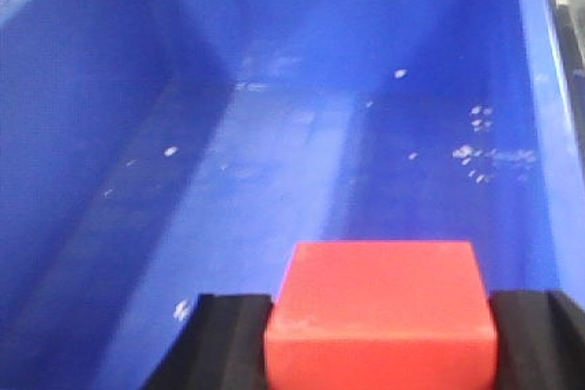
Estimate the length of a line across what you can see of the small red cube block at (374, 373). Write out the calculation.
Physical size ≈ 3.1 cm
Endpoints: (266, 373), (495, 373)
Apparent size = 495 − 266 = 229 px
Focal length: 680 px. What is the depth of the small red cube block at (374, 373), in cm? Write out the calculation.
Depth = focal length × physical size / apparent size = 680 × 3.1 / 229 = 9.2 cm
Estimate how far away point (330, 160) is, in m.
0.571
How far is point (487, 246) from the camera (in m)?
0.494
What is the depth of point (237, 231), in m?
0.505
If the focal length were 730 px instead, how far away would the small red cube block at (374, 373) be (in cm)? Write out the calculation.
Depth = focal length × physical size / apparent size = 730 × 3.1 / 229 = 9.9 cm
